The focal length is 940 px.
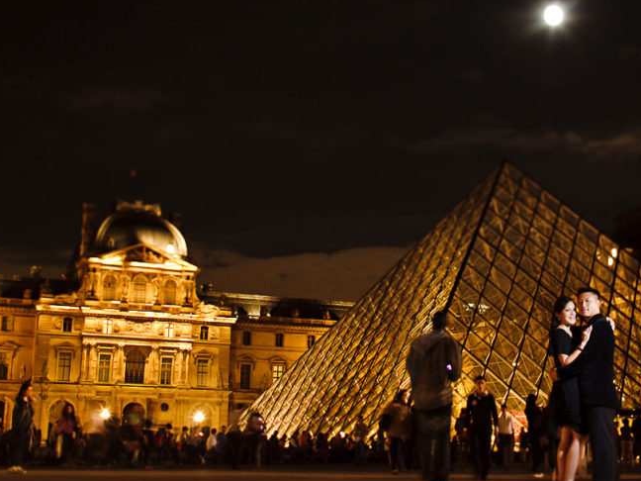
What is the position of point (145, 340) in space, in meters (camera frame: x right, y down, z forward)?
(-10.37, 5.96, 56.15)

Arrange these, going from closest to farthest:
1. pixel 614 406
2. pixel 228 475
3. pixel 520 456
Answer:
pixel 614 406
pixel 228 475
pixel 520 456

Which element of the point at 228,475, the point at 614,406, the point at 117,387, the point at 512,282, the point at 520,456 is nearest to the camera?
the point at 614,406

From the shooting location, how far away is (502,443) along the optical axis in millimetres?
14912

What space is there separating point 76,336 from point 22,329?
11.6 ft

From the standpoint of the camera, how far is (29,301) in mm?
56014

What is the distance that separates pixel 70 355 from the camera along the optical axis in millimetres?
54801

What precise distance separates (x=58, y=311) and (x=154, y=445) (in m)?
39.8

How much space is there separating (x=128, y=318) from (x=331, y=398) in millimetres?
34921

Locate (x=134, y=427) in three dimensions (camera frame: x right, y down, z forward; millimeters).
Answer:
(-3039, 3041, 15412)

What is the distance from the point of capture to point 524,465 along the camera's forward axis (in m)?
17.1

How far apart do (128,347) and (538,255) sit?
119ft

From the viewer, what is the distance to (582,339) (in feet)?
21.3

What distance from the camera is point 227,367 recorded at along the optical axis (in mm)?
58660

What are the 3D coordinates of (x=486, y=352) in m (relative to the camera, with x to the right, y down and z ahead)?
(3.55, 2.41, 20.14)

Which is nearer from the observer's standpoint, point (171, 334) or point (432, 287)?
point (432, 287)

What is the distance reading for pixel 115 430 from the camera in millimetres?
16216

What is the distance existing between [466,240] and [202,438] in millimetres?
8386

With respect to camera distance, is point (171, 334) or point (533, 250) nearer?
point (533, 250)

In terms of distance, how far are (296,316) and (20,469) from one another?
53527 mm

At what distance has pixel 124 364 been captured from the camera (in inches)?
2191

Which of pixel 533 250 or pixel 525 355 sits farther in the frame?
pixel 533 250

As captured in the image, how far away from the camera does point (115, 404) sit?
5494 cm
